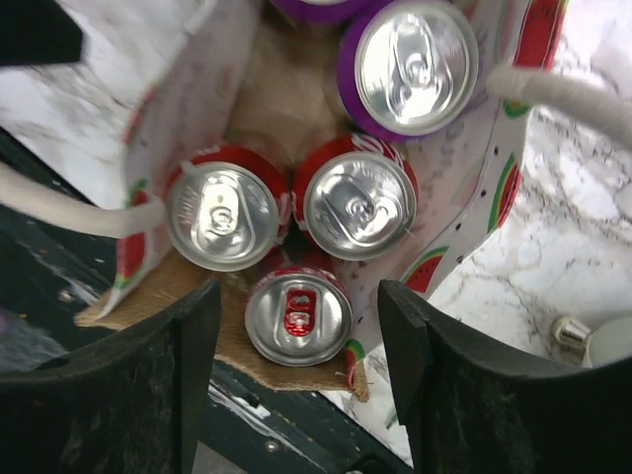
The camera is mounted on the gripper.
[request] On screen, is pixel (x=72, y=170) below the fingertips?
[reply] No.
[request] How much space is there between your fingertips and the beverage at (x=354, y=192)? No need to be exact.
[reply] 2 inches.
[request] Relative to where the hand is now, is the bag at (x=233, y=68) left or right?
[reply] Left.
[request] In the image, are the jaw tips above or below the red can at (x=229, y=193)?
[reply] Below.
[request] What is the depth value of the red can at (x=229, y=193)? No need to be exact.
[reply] 7 inches.
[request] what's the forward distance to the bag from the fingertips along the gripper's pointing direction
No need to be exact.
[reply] 6 inches.
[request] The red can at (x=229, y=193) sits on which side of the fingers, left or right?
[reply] Left.
